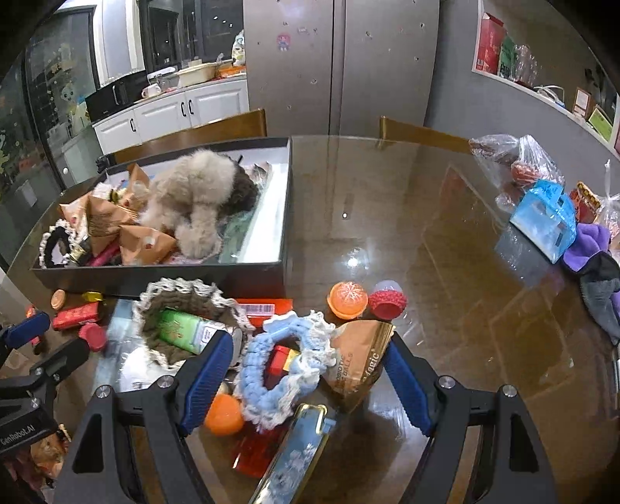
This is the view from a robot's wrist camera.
**Question:** Tell me if the table at x=446, y=271 is nearer to the camera than 40 cm.
**Answer:** yes

**Question:** Tell me if the box at x=162, y=271 is nearer to the camera than 30 cm.
**Answer:** yes

**Question:** Tell me if the spot at pixel x=335, y=130 is nearer to the camera than 75 cm.
**Answer:** no

**Question:** Tell me if the spot at pixel x=274, y=212 is nearer to the camera than 50 cm.
**Answer:** yes

**Question:** Tell me if the spot at pixel x=224, y=90 is nearer to the camera than 70 cm.
**Answer:** no

**Question:** Tell me if the spot at pixel x=266, y=99 is nearer to the camera than 40 cm.
**Answer:** no

**Question:** depth from camera for the spot at pixel x=472, y=320
Give it in centimetres. Answer in a sentence.
**Answer:** It's roughly 16 cm from the lens.

